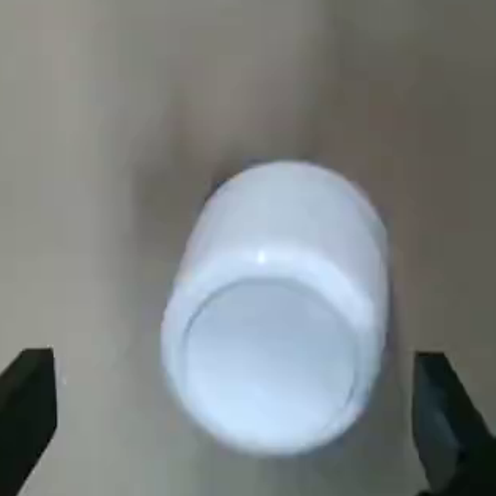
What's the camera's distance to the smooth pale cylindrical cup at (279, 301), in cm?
14.6 centimeters.
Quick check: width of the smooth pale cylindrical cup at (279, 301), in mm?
54 millimeters.
